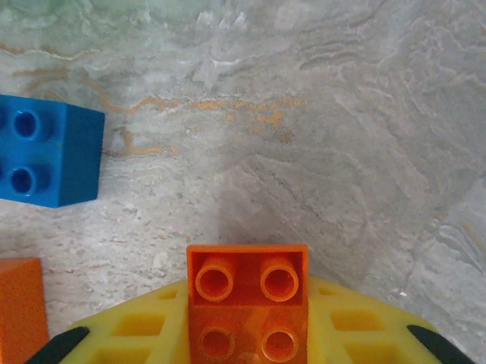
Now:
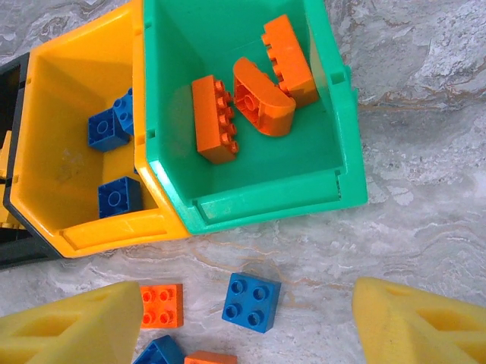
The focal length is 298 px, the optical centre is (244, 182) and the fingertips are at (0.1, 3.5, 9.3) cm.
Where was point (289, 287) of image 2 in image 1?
[122, 118]
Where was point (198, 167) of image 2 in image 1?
out of view
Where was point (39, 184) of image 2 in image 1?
out of view
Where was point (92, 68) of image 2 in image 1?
out of view
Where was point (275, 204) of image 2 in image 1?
out of view
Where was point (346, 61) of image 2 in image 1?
out of view
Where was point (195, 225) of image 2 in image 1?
out of view
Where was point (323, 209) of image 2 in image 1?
out of view
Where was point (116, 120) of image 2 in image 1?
out of view
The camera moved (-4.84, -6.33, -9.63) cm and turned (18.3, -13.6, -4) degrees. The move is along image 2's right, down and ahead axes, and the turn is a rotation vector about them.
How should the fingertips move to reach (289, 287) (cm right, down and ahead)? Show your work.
In image 1: (122, 118)
Lens distortion: small
With the camera's turn undone = (122, 118) rotated by (-18.3, 13.6, 4) degrees = (202, 210)
Shift in x = 202 − 289 = -87 px
Pixels from centre = 202 − 244 = -42 px
Depth = (focal length × move right − pixels from centre × move ahead) / shift = (298 × (-4.84) − (-42) × (-9.63)) / (-87) = (-1442.32 − 404.46) / (-87) = -1846.78 / (-87) = 21.2 cm
Right of the camera = (x − centre x) × depth / focal length = (289 − 244) × 21.2 / 298 = 3.2 cm
Down from the camera = (y − centre y) × depth / focal length = (287 − 182) × 21.2 / 298 = 7.5 cm
From the fingertips = (right, down, depth) − fingertips = (3.2, 7.5, 21.2) − (0.1, 3.5, 9.3) = (3.1, 4.0, 11.9) cm
Between the fingers? no
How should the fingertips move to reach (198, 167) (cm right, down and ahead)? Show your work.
In image 1: out of view, so can't triangulate
Depth by eye ≈ 22.0 cm
Right of the camera = (x − centre x) × depth / focal length = (198 − 244) × 22.0 / 298 = -3.4 cm
Down from the camera = (y − centre y) × depth / focal length = (167 − 182) × 22.0 / 298 = -1.1 cm
From the fingertips = (right, down, depth) − fingertips = (-3.4, -1.1, 22.0) − (0.1, 3.5, 9.3) = (-3.5, -4.6, 12.7) cm
Between the fingers? no
